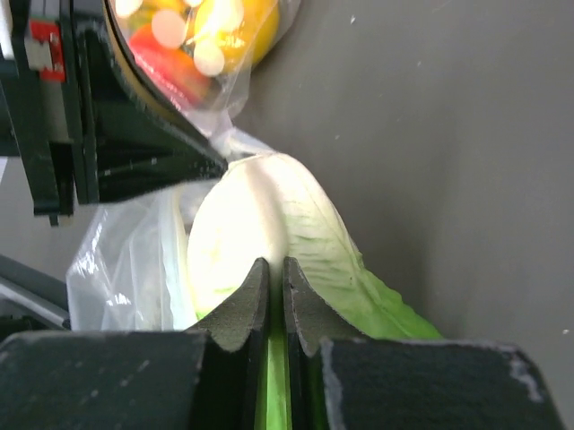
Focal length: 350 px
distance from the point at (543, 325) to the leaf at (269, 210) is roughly 168 millimetres
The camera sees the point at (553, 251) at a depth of 198 millimetres.
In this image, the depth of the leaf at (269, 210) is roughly 154 millimetres.
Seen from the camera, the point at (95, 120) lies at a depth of 152 millimetres.
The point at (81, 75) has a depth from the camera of 131 millimetres.
